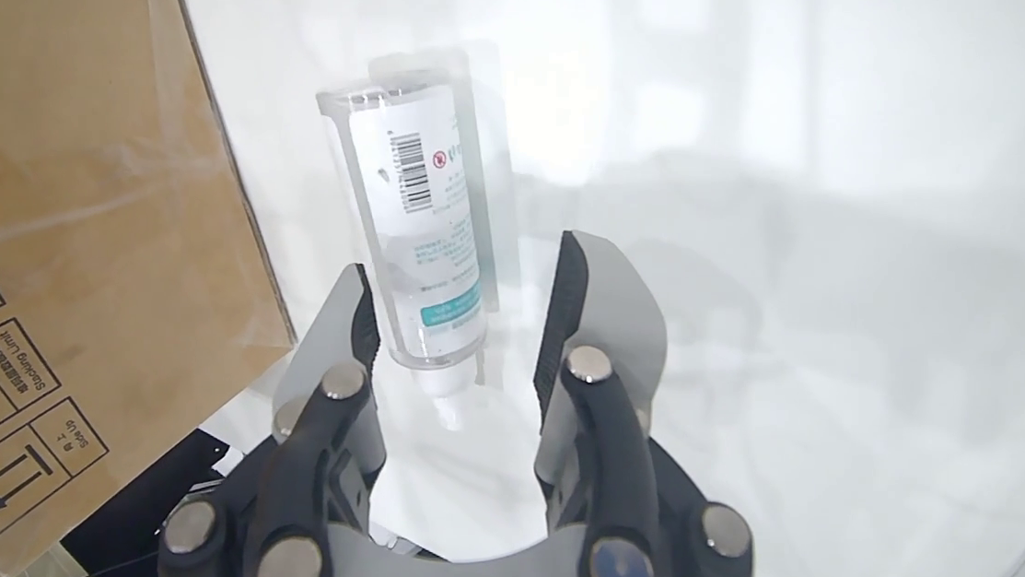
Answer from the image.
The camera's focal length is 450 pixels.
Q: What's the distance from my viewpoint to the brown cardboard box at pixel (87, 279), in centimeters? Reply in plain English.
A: The brown cardboard box at pixel (87, 279) has a depth from the camera of 16.7 cm.
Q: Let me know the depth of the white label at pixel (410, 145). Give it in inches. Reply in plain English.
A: In camera coordinates, the white label at pixel (410, 145) has a depth of 5.2 in.
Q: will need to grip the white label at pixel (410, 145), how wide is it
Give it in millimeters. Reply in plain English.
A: A gripper closing on the white label at pixel (410, 145) needs an opening of about 32 mm.
